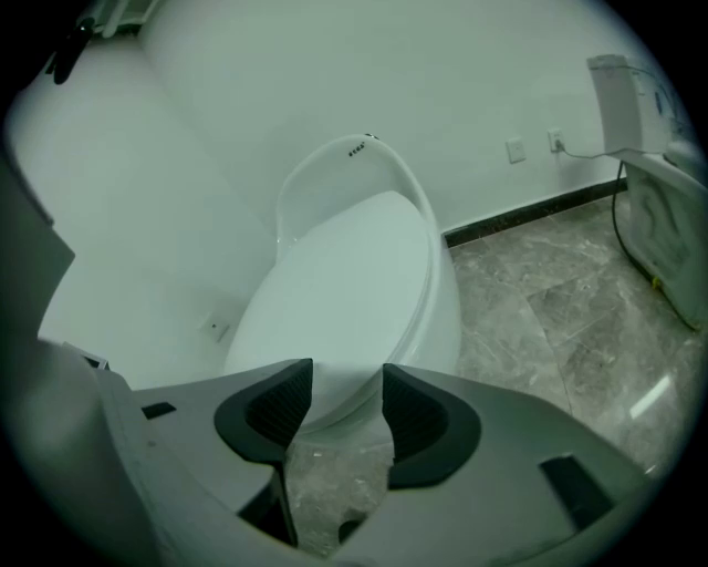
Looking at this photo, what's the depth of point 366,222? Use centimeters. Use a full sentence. Measured from the camera, point 366,222 is 21.8 centimeters away.
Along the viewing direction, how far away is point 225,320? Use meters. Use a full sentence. From the lens, point 225,320 is about 0.551 meters away.
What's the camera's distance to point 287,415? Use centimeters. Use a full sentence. Point 287,415 lies at roughly 6.6 centimeters from the camera.
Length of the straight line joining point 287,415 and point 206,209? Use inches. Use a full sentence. Going straight from point 287,415 to point 206,209 covers 34.7 inches.
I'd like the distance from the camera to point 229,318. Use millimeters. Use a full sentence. The range from the camera to point 229,318 is 574 millimeters.
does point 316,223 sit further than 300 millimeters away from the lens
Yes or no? Yes.
